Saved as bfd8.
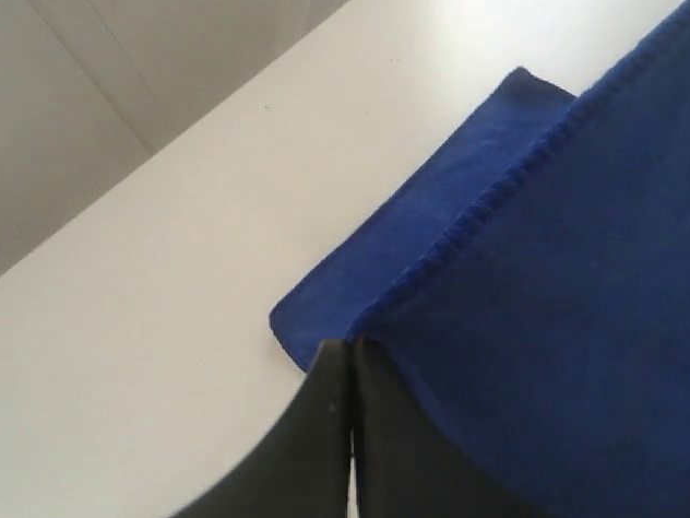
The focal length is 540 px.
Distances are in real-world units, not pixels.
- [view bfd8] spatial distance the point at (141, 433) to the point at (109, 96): 32cm.
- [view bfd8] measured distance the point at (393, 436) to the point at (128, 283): 39cm.
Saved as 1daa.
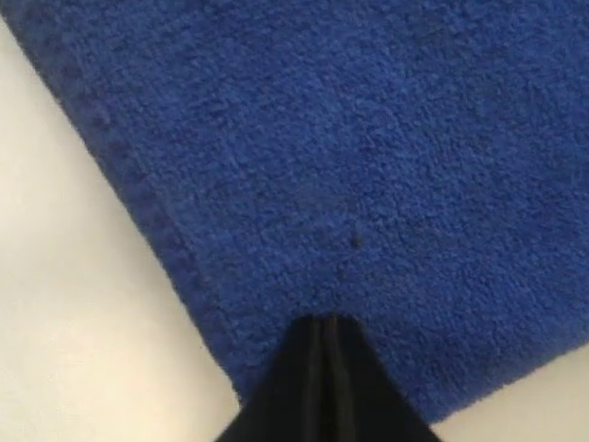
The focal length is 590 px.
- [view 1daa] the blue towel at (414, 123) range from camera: 11cm.
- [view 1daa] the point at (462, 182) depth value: 12cm.
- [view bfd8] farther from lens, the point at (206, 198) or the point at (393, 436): The point at (206, 198).
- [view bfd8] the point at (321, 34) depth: 53cm.
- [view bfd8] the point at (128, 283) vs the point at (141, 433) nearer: The point at (141, 433).
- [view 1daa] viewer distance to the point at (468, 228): 12cm.
